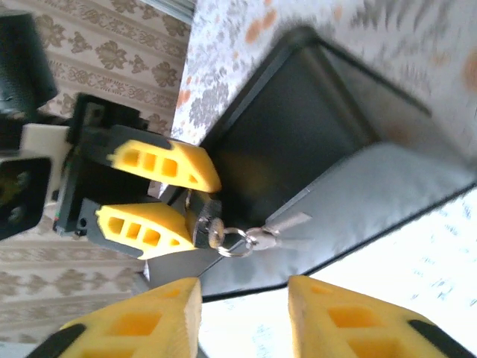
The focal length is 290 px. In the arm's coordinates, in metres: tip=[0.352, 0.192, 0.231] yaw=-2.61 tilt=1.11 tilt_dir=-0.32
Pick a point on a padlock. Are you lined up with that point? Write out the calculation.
Padlock: at (200, 223)
Going straight down, the gripper lands at: (471, 273)
Error right in the image ≈ -0.070 m
Error up in the image ≈ 0.033 m
Image right, in the arm's axes = (cos(yaw), sin(yaw)) = (cos(-2.61), sin(-2.61)) = (-0.862, -0.507)
Image up, in the arm's axes = (-sin(yaw), cos(yaw)) = (0.507, -0.862)
Move = error right * image right + error up * image up = -0.070 * (-0.862, -0.507) + 0.033 * (0.507, -0.862) = (0.077, 0.007) m
Goal = tip + move = (0.352, 0.192) + (0.077, 0.007) = (0.429, 0.199) m
Distance to move = sqrt(0.077^2 + 0.007^2) = 0.077 m
Lined up (within 0.02 m)? 0.077 >= 0.02, so no
